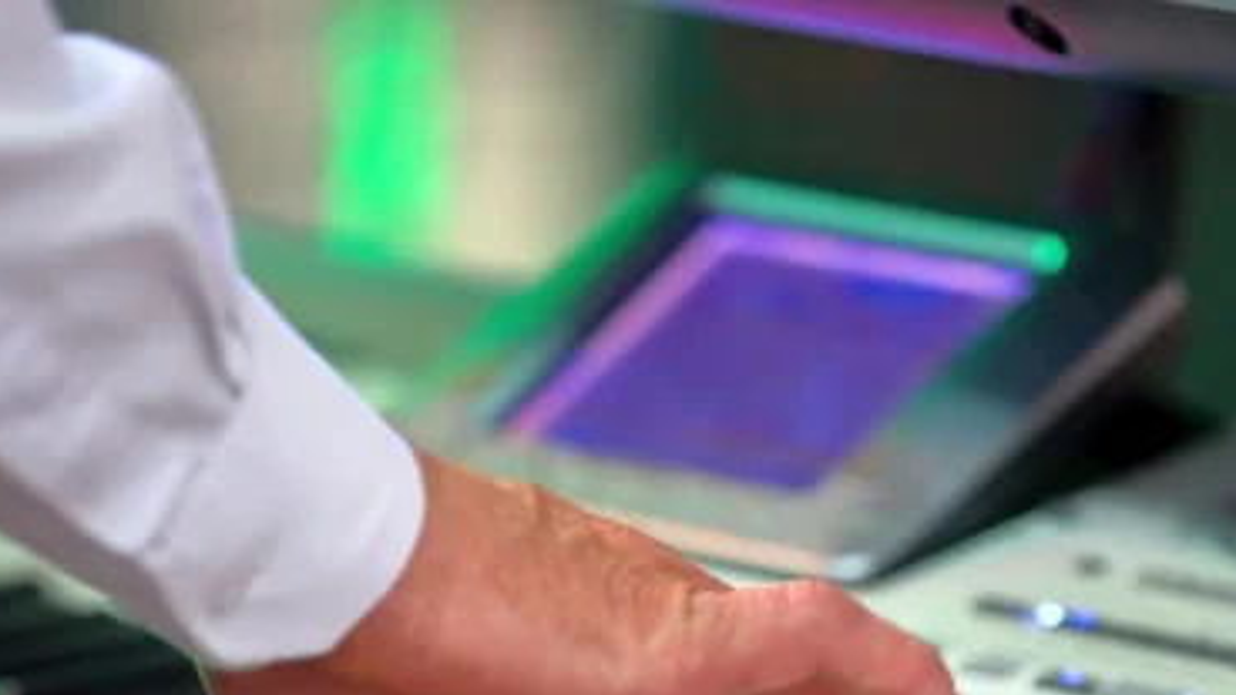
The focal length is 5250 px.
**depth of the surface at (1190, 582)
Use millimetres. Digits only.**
1333

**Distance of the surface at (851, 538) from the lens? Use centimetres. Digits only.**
136

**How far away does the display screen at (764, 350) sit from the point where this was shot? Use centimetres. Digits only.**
145

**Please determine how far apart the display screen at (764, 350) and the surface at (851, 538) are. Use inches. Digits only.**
4

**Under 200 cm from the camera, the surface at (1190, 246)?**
Yes.

